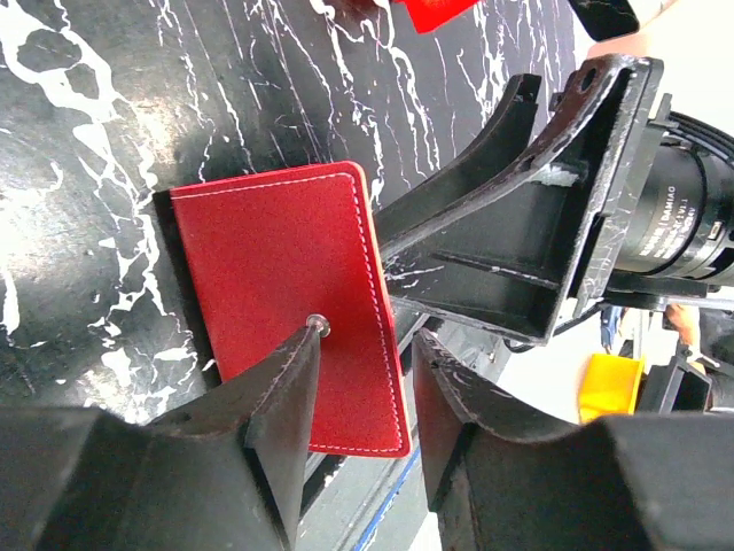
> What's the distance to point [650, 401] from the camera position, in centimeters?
I'd say 67.0 cm.
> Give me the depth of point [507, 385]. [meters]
It's 0.452 m away.
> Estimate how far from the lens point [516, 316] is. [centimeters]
I'd estimate 17.9 cm.
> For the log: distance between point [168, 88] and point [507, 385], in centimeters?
40.2 cm
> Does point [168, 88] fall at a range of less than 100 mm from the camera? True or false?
False
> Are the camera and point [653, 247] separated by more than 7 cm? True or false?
True
